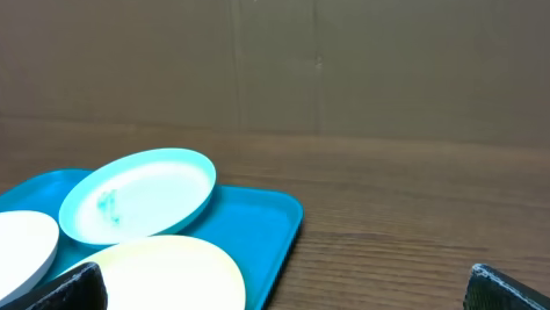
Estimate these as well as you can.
Query: Fingertips to the yellow-green plate @ column 166, row 286: how far? Measure in centimetres. Leave out the unit.
Result: 29.2
